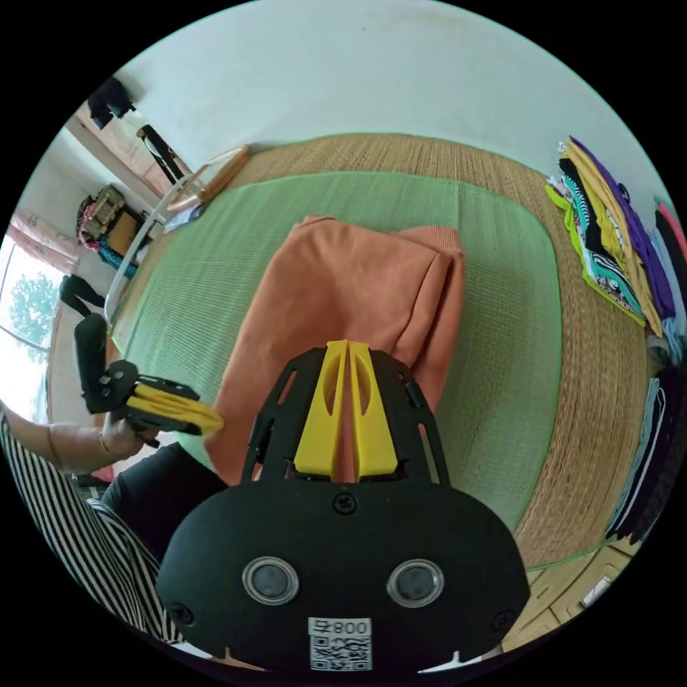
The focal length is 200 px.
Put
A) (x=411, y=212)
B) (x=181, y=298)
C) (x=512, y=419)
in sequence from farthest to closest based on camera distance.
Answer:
1. (x=181, y=298)
2. (x=411, y=212)
3. (x=512, y=419)

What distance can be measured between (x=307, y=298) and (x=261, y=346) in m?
0.135

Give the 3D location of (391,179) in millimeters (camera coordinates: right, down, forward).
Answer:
(145, -546, 504)

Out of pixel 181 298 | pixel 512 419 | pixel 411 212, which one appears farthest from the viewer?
pixel 181 298

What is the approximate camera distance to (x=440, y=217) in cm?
43.8

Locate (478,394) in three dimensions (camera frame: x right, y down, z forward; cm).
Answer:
(25.8, 9.0, 34.1)

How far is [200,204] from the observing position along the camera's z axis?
740 mm

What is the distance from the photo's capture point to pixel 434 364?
309mm

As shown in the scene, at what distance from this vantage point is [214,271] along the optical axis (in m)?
0.602

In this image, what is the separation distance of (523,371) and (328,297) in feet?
1.438

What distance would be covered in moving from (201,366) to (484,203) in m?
0.982

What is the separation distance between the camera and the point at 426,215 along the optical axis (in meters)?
0.449

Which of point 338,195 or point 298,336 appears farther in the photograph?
point 338,195

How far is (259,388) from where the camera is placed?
367 mm

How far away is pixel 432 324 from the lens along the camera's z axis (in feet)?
1.036

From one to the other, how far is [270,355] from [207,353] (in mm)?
308

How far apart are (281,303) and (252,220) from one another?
48.1cm

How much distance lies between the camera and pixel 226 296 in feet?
1.818

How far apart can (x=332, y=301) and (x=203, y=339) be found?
45.2 cm

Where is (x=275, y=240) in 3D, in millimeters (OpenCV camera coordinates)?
(-220, -334, 551)

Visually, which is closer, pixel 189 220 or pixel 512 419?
pixel 512 419

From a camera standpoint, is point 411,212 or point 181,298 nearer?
point 411,212

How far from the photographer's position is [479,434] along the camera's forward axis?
32.3cm
